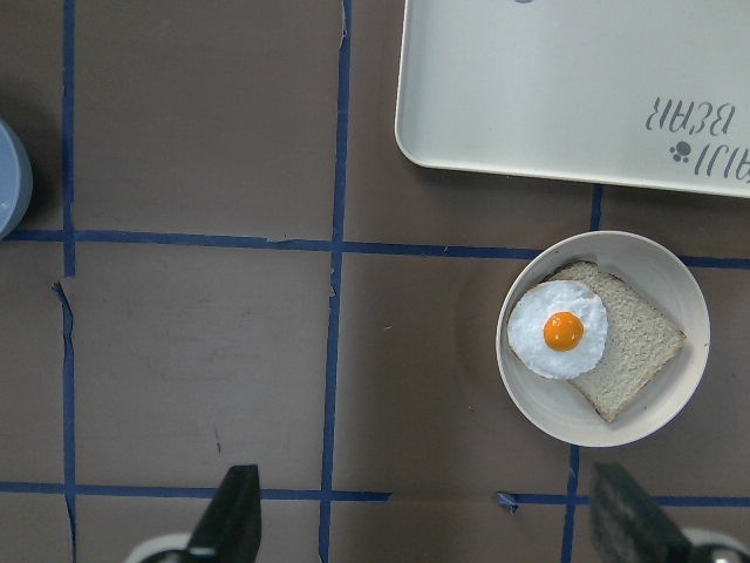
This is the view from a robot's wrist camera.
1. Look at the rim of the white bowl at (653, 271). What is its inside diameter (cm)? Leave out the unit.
19.0
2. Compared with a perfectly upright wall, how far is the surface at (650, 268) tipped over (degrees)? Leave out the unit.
52
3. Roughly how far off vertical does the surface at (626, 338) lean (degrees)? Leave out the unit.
87
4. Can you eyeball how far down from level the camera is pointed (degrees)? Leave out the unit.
84
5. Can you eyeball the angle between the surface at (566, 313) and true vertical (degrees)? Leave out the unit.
69
